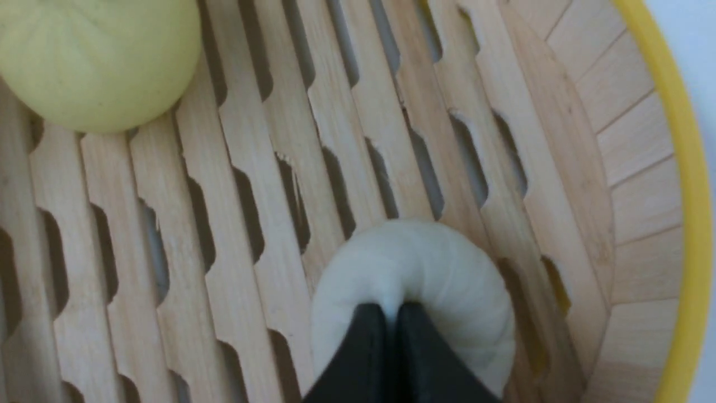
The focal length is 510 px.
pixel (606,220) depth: 161mm
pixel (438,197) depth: 168mm
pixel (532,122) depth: 169mm
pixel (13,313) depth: 147mm
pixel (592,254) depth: 160mm
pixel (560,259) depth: 161mm
